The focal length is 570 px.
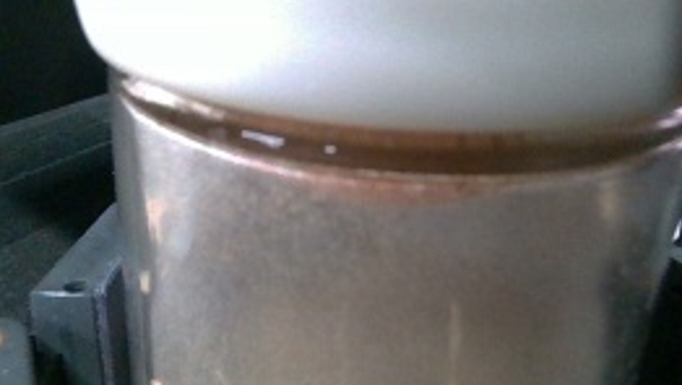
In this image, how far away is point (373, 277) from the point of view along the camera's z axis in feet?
0.17

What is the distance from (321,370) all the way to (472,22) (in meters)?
0.04

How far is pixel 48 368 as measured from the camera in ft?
0.23

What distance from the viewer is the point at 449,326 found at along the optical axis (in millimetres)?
53

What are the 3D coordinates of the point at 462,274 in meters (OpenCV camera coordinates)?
(0.011, 0.007, 0.051)

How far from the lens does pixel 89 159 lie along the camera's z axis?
1.917ft

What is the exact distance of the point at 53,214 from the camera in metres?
0.49

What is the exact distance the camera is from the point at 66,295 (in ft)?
0.23

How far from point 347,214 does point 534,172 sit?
0.02 metres

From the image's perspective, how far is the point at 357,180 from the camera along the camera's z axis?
4.9 centimetres

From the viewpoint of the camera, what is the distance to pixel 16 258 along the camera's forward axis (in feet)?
1.44

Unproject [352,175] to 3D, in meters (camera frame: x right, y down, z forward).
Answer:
(0.001, -0.001, 0.049)

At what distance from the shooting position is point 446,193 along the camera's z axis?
4.9cm

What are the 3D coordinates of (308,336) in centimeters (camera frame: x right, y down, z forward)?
(-0.3, 1.4, 5.4)
